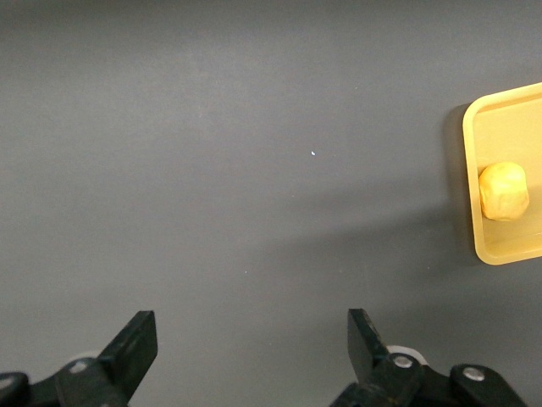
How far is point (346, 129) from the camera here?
0.500 m

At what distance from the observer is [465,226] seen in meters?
0.533

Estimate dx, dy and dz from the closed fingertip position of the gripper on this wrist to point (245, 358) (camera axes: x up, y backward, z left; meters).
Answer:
(-0.211, -0.428, 0.041)

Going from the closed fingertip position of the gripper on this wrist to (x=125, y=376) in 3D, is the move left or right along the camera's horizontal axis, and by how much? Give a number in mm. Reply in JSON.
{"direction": "left", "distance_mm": 44}

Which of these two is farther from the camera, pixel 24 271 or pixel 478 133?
pixel 24 271

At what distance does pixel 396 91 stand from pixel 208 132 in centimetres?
29.0

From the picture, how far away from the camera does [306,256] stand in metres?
0.547

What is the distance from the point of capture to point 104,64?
1.584 ft

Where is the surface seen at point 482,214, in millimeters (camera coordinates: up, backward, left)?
(-11, -523, -335)

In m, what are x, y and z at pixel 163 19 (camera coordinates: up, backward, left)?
(0.270, -0.468, 0.159)

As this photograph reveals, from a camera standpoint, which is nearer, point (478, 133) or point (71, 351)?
point (478, 133)

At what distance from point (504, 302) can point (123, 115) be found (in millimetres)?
701

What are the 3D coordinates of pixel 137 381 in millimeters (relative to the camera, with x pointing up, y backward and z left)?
(-68, -128, 53)

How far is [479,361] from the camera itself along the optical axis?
589 millimetres

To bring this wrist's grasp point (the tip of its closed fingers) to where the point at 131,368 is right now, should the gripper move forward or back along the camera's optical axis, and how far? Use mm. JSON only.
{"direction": "back", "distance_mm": 40}

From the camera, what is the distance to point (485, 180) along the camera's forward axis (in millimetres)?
480

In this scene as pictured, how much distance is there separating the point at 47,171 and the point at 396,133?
0.554 m

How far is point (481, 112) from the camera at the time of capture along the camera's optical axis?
486 millimetres

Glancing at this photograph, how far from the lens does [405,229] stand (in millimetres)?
535

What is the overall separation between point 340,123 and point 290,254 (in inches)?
8.82

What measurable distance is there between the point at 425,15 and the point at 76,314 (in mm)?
739

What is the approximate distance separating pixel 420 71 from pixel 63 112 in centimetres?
54.1

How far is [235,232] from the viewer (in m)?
0.539

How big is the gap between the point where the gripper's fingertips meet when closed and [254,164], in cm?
37.3

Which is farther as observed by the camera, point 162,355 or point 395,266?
point 162,355
